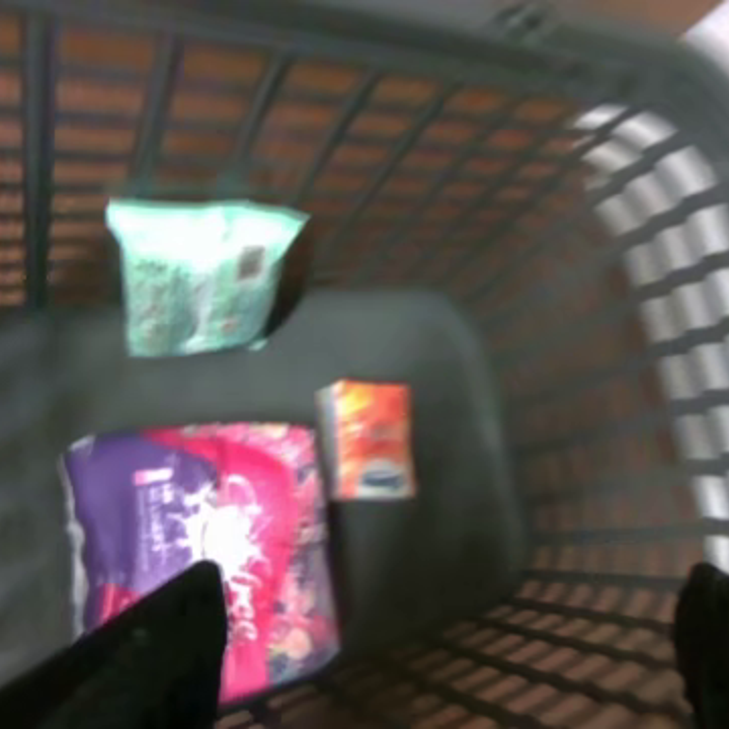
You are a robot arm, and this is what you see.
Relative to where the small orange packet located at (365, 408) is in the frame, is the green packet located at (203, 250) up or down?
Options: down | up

up

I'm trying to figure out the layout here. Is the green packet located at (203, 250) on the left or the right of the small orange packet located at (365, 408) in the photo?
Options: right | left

left

